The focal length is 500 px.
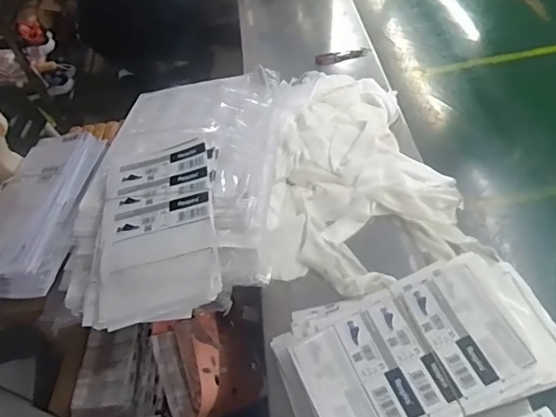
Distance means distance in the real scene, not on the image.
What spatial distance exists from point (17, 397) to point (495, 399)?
92.7 cm

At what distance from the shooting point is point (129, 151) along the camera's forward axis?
0.734 m

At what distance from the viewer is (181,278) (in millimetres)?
565

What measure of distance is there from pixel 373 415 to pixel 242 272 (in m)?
0.211

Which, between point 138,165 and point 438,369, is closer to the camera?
point 438,369

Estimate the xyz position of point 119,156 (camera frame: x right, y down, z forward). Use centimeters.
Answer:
(-22.9, -7.6, 72.8)

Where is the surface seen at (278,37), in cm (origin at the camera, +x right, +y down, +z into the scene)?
(0.0, -46.4, 134.3)

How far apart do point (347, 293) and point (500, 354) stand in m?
0.180

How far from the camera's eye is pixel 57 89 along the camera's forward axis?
2061 millimetres

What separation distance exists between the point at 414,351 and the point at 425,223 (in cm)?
18.9

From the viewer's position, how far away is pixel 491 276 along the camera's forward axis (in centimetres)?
58.4

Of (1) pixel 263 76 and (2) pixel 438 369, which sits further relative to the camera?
(1) pixel 263 76

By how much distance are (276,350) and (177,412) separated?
24.0cm

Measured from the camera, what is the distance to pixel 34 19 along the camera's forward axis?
77.10 inches

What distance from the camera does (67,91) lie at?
2101mm

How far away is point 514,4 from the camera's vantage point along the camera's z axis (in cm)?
109.0

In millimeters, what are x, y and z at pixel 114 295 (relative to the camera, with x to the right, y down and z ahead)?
(-188, 100, 584)

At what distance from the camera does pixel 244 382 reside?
2.398 feet

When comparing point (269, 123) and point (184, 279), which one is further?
point (269, 123)

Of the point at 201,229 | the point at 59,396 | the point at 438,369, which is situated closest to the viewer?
the point at 438,369

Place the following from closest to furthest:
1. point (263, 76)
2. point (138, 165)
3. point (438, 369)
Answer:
point (438, 369), point (138, 165), point (263, 76)

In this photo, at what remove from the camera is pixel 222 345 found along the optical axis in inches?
28.74

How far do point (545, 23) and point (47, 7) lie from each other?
186.5 centimetres
